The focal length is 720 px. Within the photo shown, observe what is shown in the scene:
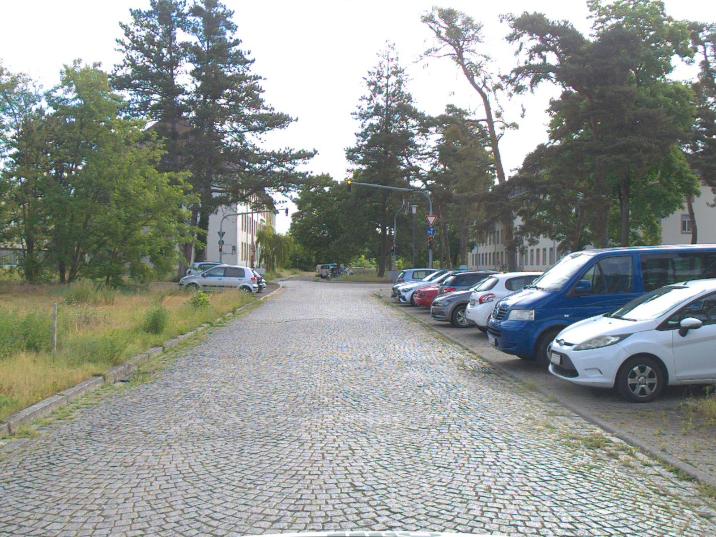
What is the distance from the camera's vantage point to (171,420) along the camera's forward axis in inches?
289

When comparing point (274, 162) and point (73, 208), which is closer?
point (73, 208)

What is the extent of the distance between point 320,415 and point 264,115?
51371mm

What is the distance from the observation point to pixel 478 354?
1401 cm

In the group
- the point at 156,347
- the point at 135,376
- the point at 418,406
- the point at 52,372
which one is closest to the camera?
the point at 418,406

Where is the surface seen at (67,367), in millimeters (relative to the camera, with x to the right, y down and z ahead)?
(-4059, 1312, 10039)

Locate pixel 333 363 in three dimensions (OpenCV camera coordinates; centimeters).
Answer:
(-39, 145, 1160)

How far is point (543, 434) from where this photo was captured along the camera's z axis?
7.32m

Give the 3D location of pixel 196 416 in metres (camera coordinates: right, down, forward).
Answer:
(-1.70, 1.49, 7.56)

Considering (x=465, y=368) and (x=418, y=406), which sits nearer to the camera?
(x=418, y=406)

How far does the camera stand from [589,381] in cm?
937

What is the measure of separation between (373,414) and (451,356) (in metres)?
5.60

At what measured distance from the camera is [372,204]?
79.2 metres

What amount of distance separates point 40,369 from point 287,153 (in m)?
46.5

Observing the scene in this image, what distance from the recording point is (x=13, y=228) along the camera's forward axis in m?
29.6

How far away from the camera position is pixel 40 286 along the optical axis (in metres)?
30.5

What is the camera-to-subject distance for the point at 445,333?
18.1 meters

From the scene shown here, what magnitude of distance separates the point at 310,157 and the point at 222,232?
67.9ft

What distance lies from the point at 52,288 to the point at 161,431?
25.0 meters

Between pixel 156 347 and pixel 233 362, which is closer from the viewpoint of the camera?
pixel 233 362

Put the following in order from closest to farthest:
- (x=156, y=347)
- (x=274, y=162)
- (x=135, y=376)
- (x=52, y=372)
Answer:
(x=52, y=372) < (x=135, y=376) < (x=156, y=347) < (x=274, y=162)

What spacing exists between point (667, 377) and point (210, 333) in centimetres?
1079

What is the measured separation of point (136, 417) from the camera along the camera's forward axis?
7.59 meters
